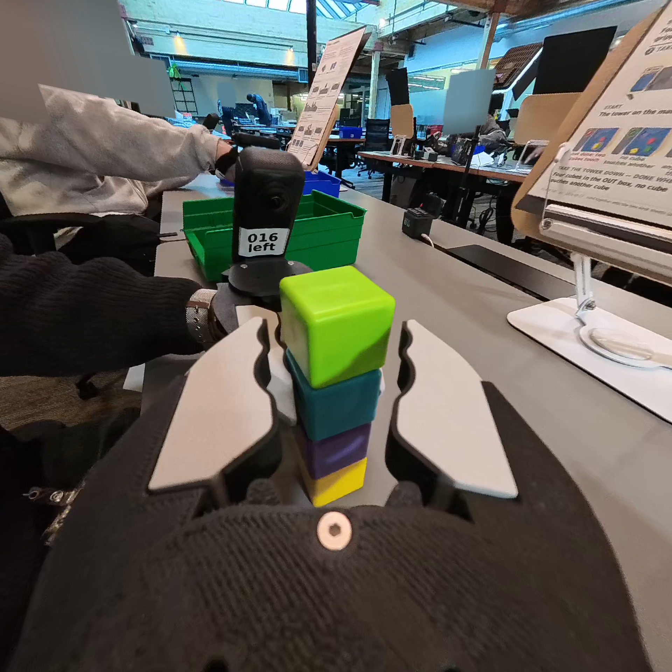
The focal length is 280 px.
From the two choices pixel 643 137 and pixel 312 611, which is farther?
pixel 643 137

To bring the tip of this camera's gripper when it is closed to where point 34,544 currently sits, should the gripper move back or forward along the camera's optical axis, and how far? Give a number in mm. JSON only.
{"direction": "forward", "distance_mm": 72}

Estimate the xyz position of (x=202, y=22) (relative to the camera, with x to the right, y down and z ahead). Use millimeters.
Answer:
(-2330, -5489, 4932)

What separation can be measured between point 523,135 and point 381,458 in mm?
2245

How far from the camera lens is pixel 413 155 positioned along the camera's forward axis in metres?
2.548

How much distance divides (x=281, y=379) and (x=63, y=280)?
9.84 inches

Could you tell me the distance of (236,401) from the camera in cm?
8.2

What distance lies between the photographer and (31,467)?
0.281 metres

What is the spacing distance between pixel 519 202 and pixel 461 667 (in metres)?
0.434

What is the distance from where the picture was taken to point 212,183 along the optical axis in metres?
1.250

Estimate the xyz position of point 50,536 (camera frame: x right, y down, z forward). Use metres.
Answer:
(-0.238, 0.167, 0.235)

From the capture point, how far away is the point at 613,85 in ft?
0.978

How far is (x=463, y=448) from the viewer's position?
70 millimetres

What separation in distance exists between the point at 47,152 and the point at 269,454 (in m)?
1.072

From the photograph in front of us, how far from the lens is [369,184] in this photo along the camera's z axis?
16.114 ft

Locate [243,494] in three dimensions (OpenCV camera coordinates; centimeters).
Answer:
(-2.3, 3.9, 6.9)

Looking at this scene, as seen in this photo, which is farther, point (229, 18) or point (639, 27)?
point (229, 18)

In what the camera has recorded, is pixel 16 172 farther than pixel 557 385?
Yes

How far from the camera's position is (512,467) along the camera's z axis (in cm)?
6.6

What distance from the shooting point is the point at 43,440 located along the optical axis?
12.38 inches

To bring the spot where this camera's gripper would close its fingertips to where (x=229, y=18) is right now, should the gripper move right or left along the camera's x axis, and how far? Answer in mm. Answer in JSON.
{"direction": "left", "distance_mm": 1877}

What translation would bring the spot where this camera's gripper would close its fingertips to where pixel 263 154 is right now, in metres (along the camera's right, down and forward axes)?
(-0.047, -0.112, 0.038)

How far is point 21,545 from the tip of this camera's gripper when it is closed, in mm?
290

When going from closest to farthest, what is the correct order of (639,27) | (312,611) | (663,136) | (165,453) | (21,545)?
(312,611) → (165,453) → (21,545) → (663,136) → (639,27)

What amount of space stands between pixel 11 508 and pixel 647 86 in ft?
2.239

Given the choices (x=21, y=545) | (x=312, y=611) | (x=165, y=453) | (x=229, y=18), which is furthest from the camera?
(x=229, y=18)

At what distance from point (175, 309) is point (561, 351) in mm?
453
